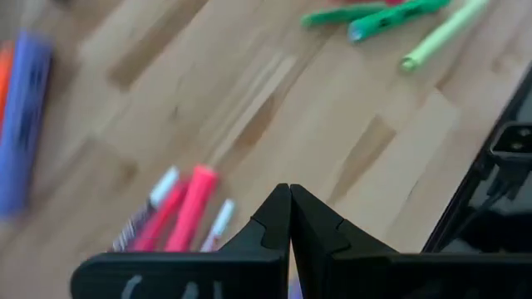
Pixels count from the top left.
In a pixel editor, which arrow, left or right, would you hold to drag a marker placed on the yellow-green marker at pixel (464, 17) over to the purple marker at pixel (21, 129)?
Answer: left
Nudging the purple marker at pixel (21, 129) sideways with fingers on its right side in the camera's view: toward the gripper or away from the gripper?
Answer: away from the gripper
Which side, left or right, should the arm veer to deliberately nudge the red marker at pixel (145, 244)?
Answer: left
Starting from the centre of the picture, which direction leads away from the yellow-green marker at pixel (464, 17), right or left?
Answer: left
